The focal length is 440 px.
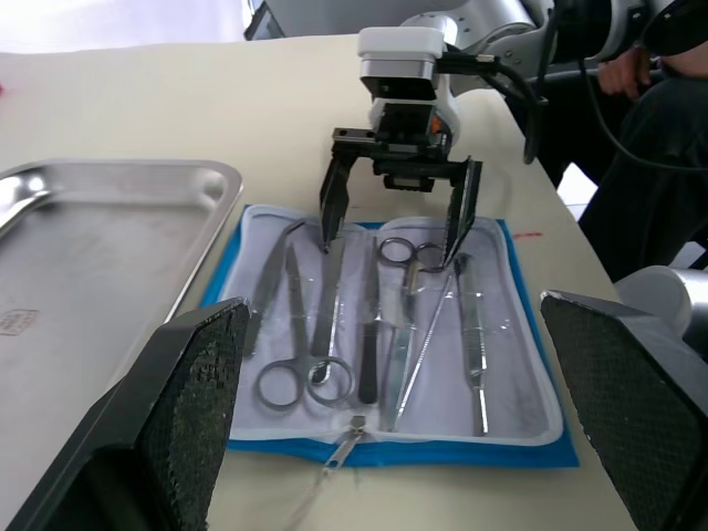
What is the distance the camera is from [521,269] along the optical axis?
0.27 meters

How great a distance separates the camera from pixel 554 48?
320 millimetres

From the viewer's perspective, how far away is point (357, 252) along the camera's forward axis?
0.28 meters

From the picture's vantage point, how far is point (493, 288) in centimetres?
25.8

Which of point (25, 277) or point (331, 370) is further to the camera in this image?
point (25, 277)

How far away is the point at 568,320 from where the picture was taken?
0.297 ft

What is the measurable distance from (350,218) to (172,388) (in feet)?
0.86

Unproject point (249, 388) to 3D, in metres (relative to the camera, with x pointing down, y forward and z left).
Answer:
(0.060, 0.215, 0.053)

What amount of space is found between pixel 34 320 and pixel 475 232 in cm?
28.7

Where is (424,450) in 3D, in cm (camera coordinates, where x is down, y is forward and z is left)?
(7.8, 18.4, -2.9)

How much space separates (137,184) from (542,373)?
320mm

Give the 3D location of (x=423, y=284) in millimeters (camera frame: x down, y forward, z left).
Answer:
(11, 262, -41)

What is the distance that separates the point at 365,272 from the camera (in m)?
0.27

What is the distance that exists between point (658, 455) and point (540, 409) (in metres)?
0.15

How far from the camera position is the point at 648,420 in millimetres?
66

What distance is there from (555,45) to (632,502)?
34.1cm

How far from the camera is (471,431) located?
19.4 cm

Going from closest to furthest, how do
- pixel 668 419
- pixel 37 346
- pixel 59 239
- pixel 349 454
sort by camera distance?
pixel 668 419 < pixel 349 454 < pixel 37 346 < pixel 59 239

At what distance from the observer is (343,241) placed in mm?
287

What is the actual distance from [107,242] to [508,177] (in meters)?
0.32

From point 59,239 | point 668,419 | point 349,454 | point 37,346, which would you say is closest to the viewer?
point 668,419

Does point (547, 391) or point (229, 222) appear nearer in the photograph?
point (547, 391)

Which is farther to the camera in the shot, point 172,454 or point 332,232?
point 332,232
